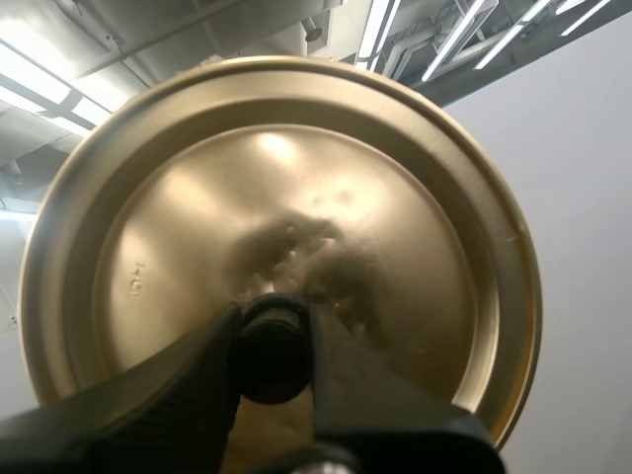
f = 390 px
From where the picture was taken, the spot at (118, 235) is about 136 millimetres away.
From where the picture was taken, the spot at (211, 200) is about 135 millimetres away.
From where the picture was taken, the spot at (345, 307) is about 137 millimetres away.
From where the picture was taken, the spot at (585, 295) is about 500 millimetres away.
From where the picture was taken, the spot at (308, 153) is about 134 millimetres away.
